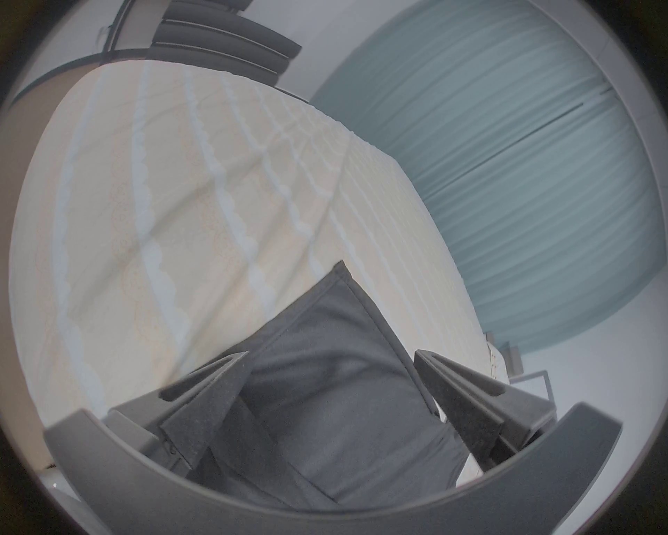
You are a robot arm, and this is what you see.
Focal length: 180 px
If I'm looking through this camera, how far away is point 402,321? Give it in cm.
28.8 centimetres.
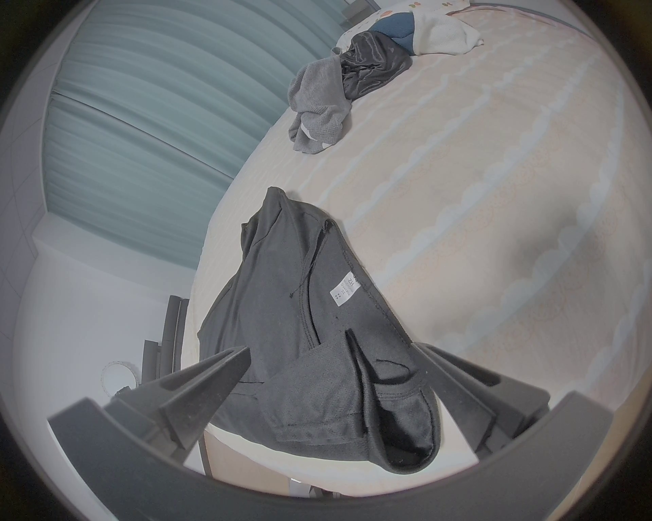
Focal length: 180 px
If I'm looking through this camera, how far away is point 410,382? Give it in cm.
9.6 centimetres.
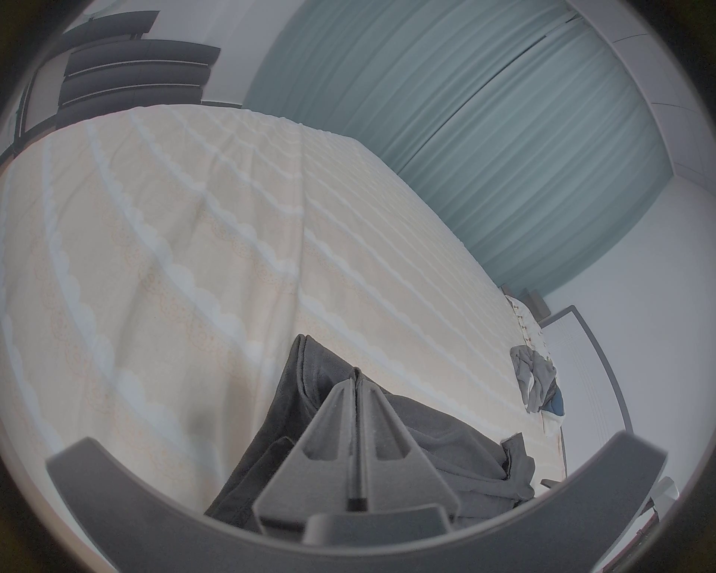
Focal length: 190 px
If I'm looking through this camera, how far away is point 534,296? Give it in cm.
137.7 centimetres.
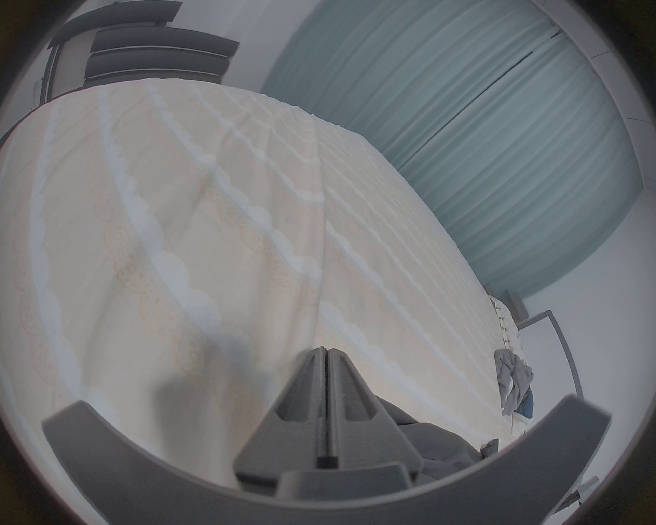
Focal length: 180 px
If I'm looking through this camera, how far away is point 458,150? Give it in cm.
95.4 centimetres.
